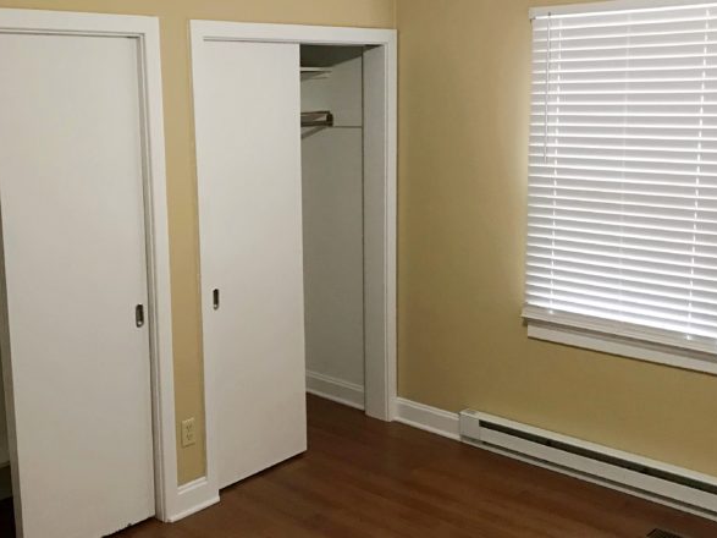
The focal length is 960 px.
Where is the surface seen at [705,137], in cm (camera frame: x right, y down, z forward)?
(130, -49, 370)

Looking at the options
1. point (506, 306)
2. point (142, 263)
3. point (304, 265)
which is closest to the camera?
point (142, 263)

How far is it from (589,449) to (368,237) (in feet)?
4.85

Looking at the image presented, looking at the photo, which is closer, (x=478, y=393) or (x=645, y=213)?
(x=645, y=213)

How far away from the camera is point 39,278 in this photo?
3351 mm

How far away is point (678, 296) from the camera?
3.88 meters

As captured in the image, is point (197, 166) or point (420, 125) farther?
point (420, 125)

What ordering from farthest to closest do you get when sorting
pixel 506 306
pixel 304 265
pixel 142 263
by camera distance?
pixel 304 265 → pixel 506 306 → pixel 142 263

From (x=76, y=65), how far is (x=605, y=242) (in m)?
2.22

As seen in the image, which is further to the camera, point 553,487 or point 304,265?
point 304,265

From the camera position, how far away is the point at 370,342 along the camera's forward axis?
4.96 metres

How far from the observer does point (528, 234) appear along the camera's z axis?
4281 millimetres

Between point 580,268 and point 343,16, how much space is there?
154 cm

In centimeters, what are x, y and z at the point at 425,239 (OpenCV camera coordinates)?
(32, -15, 469)

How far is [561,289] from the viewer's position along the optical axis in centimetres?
421

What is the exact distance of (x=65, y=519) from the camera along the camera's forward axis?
354 centimetres

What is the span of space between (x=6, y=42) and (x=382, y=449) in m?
2.53

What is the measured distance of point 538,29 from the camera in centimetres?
410

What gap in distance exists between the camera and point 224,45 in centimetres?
386

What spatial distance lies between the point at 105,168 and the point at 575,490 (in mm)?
2351

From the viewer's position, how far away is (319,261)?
5.22m

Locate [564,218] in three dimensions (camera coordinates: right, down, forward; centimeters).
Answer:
(88, -22, 415)

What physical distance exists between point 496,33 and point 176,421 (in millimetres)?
2153
